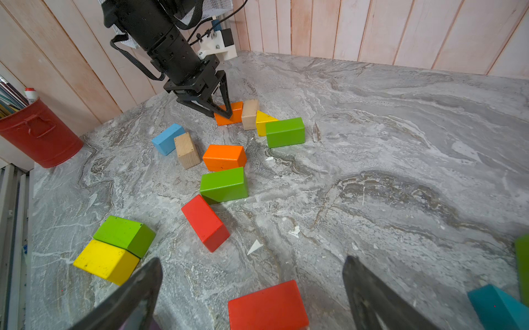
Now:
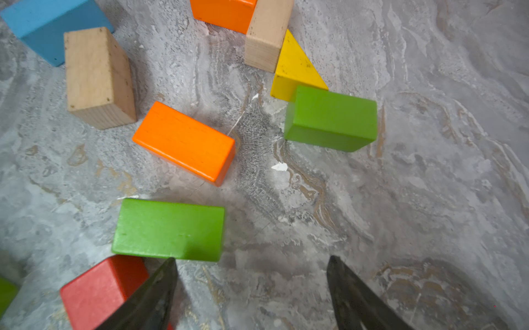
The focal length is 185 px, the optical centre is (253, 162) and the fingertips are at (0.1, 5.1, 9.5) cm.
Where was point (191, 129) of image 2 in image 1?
[224, 147]
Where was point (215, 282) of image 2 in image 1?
[247, 210]
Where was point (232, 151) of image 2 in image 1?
[244, 153]
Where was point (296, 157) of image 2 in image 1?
[277, 153]
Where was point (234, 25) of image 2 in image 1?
[237, 119]
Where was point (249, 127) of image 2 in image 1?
[251, 149]
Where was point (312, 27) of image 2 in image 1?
[272, 109]
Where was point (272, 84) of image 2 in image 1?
[257, 131]
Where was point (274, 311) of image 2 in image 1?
[281, 214]
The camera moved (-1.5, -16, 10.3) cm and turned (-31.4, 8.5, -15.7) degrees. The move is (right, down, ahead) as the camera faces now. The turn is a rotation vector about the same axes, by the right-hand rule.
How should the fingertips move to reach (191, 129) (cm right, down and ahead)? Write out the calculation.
Same point in image 1: (224, 147)
Lens distortion: small
Without the rotation = (224, 147) rotated by (31.4, -8.5, 15.7) degrees = (207, 10)
Shift in y = 10 − 129 = -119 px
Pixels from centre = 10 − 162 = -152 px
Depth = (focal length × move down − pixels from centre × move ahead) / shift = (185 × (-16) − (-152) × 10.3) / (-119) = (-2960 − (-1565.6)) / (-119) = -1394.4 / (-119) = 11.7 cm
Right of the camera ≈ -3.9 cm
Down from the camera ≈ -1.9 cm
Offset = (right, down, depth) − fingertips = (-3.9, -1.9, 11.7) − (0.1, 5.1, 9.5) = (-4.0, -7.0, 2.2) cm
If I closed now, would that point be between the fingertips? no
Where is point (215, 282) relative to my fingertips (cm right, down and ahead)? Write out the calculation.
Same point in image 1: (247, 210)
Lens distortion: small
Without the rotation = (247, 210) rotated by (31.4, -8.5, 15.7) degrees = (220, 99)
Shift in y = 99 − 282 = -183 px
Pixels from centre = 99 − 162 = -63 px
Depth = (focal length × move down − pixels from centre × move ahead) / shift = (185 × (-16) − (-63) × 10.3) / (-183) = (-2960 − (-648.9)) / (-183) = -2311.1 / (-183) = 12.6 cm
Right of the camera ≈ -2.6 cm
Down from the camera ≈ 7.6 cm
Offset = (right, down, depth) − fingertips = (-2.6, 7.6, 12.6) − (0.1, 5.1, 9.5) = (-2.7, 2.5, 3.1) cm
If I closed now, would that point be between the fingertips? no
